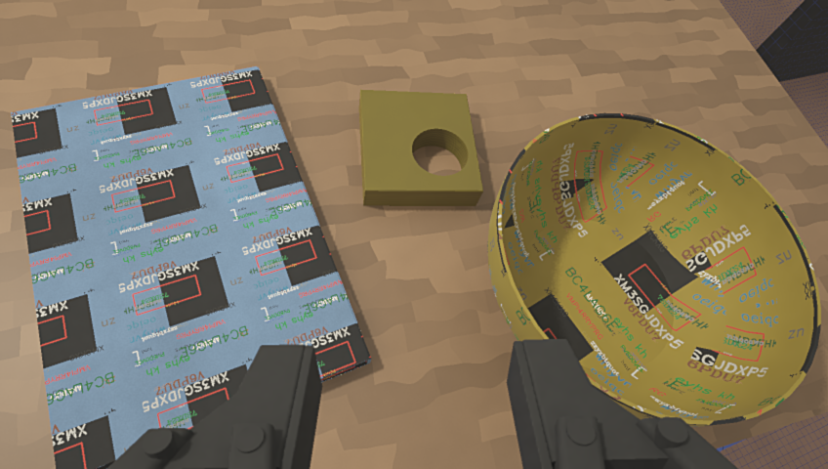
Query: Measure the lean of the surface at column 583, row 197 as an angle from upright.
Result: Approx. 47 degrees
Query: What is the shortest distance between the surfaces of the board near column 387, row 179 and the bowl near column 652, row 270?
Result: Approx. 22mm
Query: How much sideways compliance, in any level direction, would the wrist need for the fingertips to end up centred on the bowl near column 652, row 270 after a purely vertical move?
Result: Approx. 156mm
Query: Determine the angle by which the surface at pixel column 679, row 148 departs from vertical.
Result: Approx. 4 degrees
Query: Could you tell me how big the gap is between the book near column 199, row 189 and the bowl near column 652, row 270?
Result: Approx. 71mm
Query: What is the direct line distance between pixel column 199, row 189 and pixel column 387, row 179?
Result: Approx. 107mm
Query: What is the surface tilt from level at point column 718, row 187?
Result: Approx. 81 degrees
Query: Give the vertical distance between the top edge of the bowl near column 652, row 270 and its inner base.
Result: Approx. 63mm
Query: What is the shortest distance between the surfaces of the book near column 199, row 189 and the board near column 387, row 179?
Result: Approx. 31mm
